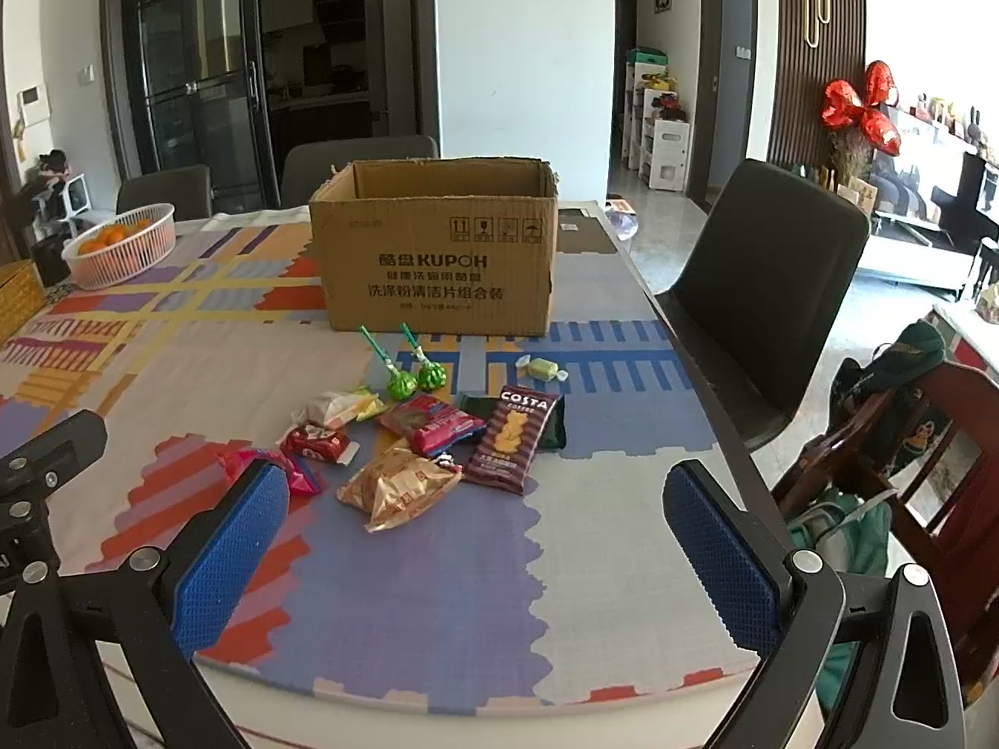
Comparing the cardboard box at (434, 245) and the brown COSTA packet at (500, 463), the physically smaller object is the brown COSTA packet.
toward the gold crisp bag at (397, 486), the camera-relative depth direction for the cardboard box at (434, 245): closer
Toward the cardboard box at (434, 245), the gold crisp bag at (397, 486) must move in the image in this vertical direction: up.
The cardboard box at (434, 245) is offset from the brown COSTA packet at (500, 463), in the camera's directions, by 2.2 inches to the left, 6.7 inches up and 3.9 inches forward.
